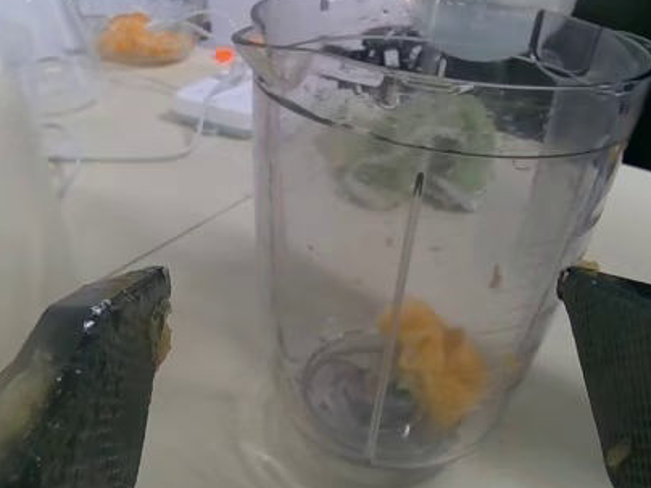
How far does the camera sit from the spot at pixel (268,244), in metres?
It's roughly 0.231 metres from the lens.
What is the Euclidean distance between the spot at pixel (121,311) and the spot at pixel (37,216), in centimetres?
About 16.4 centimetres, straight-line.
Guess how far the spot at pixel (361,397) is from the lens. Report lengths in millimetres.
235 millimetres from the camera.
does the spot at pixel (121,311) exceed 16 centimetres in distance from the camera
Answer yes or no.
no
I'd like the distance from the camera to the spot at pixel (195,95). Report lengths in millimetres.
It's about 593 millimetres away.
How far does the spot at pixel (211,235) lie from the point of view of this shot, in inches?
The spot at pixel (211,235) sits about 16.8 inches away.
